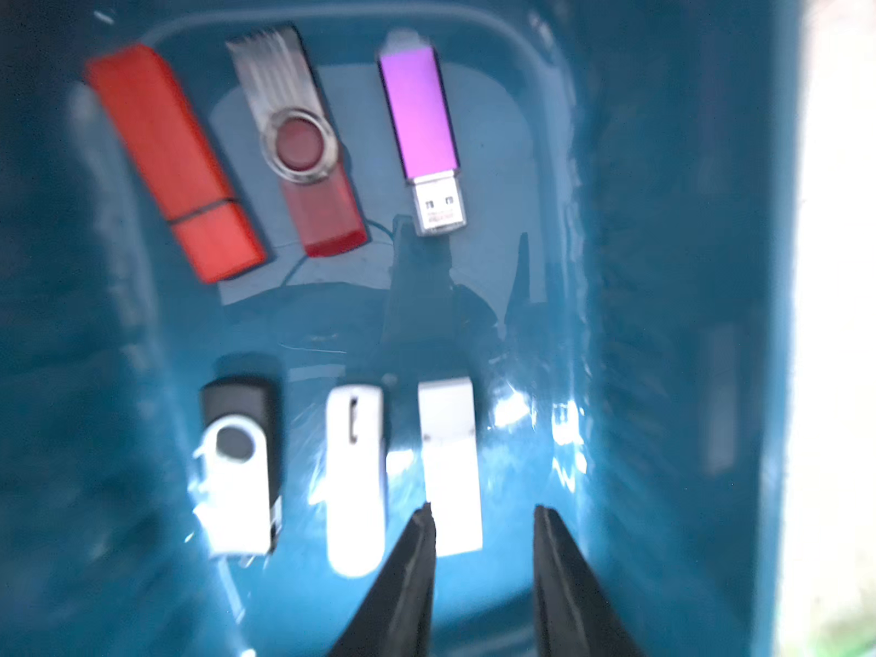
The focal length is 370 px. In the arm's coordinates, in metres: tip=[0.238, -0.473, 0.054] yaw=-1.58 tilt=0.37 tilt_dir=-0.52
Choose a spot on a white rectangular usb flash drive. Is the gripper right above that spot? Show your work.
White rectangular usb flash drive: pixel (451, 455)
Spot straight below the gripper: (476, 469)
Offset right in the image ≈ -0.009 m
Offset up in the image ≈ 0.006 m
Image right, in the arm's axes = (cos(yaw), sin(yaw)) = (cos(-1.58), sin(-1.58)) = (-0.009, -1.000)
Image up, in the arm's axes = (-sin(yaw), cos(yaw)) = (1.000, -0.009)
Move = offset right × image right + offset up × image up = -0.009 × (-0.009, -1.000) + 0.006 × (1.000, -0.009) = (0.006, 0.009) m
Goal = tip + move = (0.238, -0.473) + (0.006, 0.009) = (0.244, -0.464) m
Distance to move = √(0.006² + 0.009²) = 0.011 m
Lined up (within 0.02 m)? 0.011 < 0.02, so yes
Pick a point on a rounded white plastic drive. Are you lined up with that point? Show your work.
Rounded white plastic drive: pixel (355, 477)
Spot straight below the gripper: (476, 469)
Offset right in the image ≈ -0.039 m
Offset up in the image ≈ 0.002 m
Image right, in the arm's axes = (cos(yaw), sin(yaw)) = (cos(-1.58), sin(-1.58)) = (-0.009, -1.000)
Image up, in the arm's axes = (-sin(yaw), cos(yaw)) = (1.000, -0.009)
Move = offset right × image right + offset up × image up = -0.039 × (-0.009, -1.000) + 0.002 × (1.000, -0.009) = (0.002, 0.039) m
Goal = tip + move = (0.238, -0.473) + (0.002, 0.039) = (0.240, -0.434) m
Distance to move = √(0.002² + 0.039²) = 0.039 m
Lined up (within 0.02 m)? 0.039 ≥ 0.02, so no
